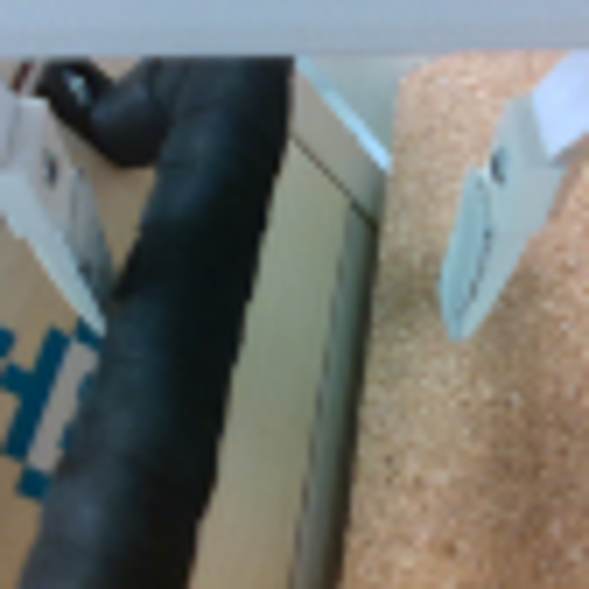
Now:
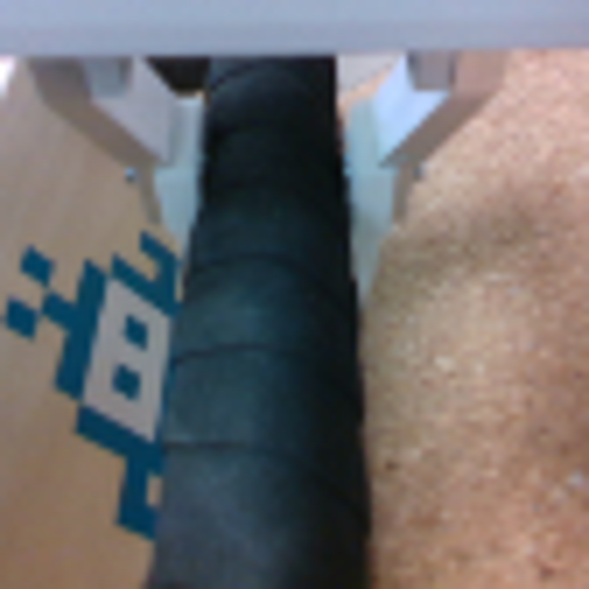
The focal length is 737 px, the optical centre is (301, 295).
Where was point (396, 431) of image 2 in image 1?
[428, 449]
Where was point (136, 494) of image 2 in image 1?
hidden
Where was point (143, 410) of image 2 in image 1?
hidden
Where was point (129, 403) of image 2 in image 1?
hidden
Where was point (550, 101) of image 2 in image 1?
out of view
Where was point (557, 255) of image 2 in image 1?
out of view
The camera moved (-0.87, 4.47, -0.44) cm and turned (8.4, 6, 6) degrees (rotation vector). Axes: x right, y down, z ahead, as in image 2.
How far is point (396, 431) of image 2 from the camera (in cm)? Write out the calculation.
In image 1: (428, 449)
Lens distortion: small
With the camera's turn undone = (428, 449) rotated by (-8.4, -6, -6) degrees = (375, 552)
Disparity in y = 552 - 431 = 121 px
Pixels from centre = 552 - 295 = 257 px
Depth = (focal length × move down - pixels from centre × move ahead) / disparity = (737 × 4.47 - 257 × (-0.44)) / 121 = (3294.39 - (-113.08)) / 121 = 3407.47 / 121 = 28.2 cm
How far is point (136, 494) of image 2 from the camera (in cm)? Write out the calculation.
In image 1: hidden, so can't triangulate
Depth ≈ 23.2 cm
